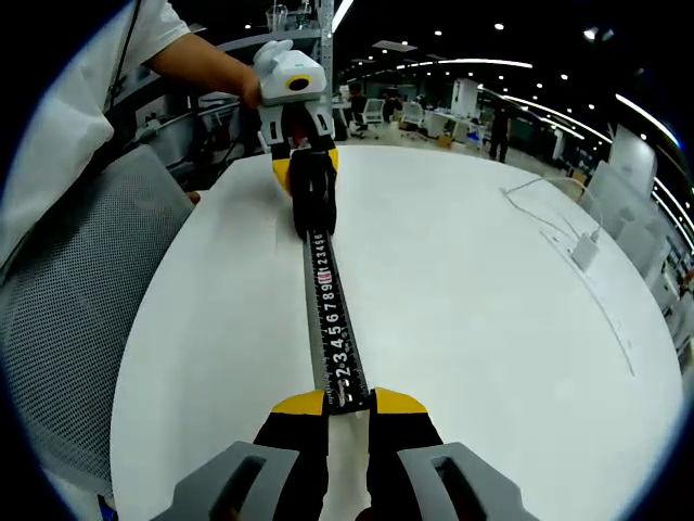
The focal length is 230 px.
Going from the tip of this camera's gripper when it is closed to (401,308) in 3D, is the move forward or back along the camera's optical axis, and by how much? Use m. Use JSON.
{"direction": "forward", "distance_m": 0.051}

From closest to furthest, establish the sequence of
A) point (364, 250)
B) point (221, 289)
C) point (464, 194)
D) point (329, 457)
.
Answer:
point (329, 457) < point (221, 289) < point (364, 250) < point (464, 194)

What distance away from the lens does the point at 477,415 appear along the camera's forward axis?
0.116 m

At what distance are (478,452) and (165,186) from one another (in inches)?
19.39

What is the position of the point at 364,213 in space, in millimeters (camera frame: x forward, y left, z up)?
(269, -18, 76)

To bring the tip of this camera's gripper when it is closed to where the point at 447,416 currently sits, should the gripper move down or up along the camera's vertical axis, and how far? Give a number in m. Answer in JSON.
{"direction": "down", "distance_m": 0.027}

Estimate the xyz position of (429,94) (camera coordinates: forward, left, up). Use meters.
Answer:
(3.732, -1.804, 4.087)

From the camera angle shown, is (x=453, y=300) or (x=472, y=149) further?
(x=472, y=149)

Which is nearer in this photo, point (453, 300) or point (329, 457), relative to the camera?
point (329, 457)

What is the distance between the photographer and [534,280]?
0.673ft

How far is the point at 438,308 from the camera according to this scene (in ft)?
0.581

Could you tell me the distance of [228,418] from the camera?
11.0cm

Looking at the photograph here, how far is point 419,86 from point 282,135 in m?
5.582

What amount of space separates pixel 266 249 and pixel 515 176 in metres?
0.692

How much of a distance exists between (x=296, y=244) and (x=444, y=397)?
0.615ft

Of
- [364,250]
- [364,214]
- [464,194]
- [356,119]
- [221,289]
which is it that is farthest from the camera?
[356,119]

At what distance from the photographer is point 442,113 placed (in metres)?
3.221

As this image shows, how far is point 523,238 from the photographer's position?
26.4 centimetres

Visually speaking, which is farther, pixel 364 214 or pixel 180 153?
pixel 180 153

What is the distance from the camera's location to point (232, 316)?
16.3 cm

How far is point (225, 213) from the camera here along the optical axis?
0.267 m

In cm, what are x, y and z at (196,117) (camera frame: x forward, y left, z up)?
(86.3, 88.2, 91.7)

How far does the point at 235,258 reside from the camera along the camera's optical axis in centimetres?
20.7

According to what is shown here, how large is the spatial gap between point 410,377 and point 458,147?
4.297 meters

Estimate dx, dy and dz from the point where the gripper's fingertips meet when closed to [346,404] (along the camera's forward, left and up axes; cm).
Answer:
(-1.5, 0.6, -0.7)

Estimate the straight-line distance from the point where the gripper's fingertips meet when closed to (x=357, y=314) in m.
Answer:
0.057

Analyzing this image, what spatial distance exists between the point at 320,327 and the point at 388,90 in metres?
5.605
